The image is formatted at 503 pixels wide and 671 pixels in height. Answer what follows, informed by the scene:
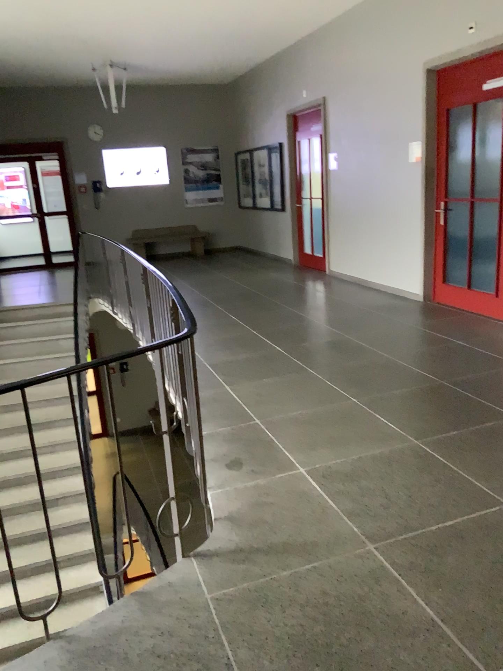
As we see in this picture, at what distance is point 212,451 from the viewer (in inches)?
124

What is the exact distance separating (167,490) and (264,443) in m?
1.02

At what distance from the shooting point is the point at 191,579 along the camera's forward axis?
2.12m

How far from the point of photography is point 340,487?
268 centimetres

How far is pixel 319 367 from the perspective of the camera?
4.35 m

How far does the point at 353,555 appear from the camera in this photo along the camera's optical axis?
7.19 ft

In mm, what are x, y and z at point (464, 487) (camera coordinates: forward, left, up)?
(2596, -996, -744)

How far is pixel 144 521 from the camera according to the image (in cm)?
214

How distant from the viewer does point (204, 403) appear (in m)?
3.81

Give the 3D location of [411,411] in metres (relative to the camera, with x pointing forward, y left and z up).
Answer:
(3.45, -1.00, -0.52)

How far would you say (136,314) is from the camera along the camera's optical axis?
14.7 ft

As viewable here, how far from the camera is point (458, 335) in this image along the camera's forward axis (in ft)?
16.0

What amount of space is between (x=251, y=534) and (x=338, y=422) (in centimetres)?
119

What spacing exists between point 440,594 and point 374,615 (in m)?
0.26

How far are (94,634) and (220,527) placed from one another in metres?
0.70

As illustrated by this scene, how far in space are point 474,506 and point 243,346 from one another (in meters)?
2.82

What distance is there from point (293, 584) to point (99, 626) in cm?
70

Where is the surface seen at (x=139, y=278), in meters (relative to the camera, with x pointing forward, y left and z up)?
(4.78, 0.96, 0.43)
